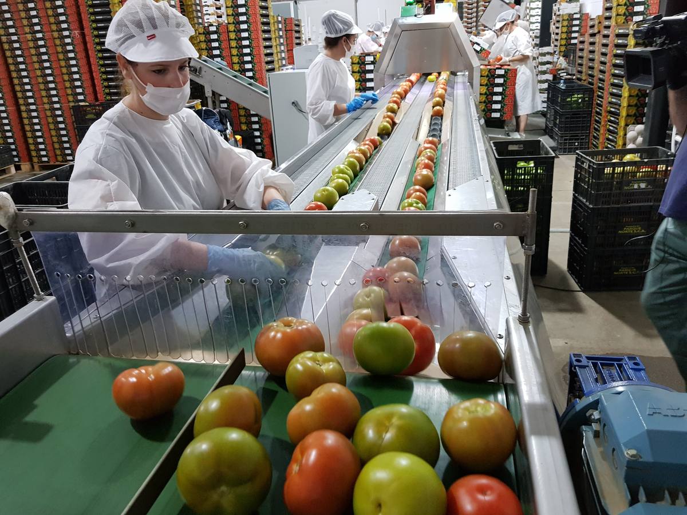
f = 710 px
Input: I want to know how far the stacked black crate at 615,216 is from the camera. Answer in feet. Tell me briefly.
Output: 12 ft from the camera.
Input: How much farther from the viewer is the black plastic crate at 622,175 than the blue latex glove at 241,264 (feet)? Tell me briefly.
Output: 7 ft behind.
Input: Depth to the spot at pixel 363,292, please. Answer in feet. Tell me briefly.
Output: The depth is 5 ft.
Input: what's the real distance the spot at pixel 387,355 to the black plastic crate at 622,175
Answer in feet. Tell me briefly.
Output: Estimated: 9 ft.
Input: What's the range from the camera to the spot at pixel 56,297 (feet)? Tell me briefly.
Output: Roughly 6 ft.
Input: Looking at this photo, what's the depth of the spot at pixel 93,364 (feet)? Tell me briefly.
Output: About 6 ft from the camera.
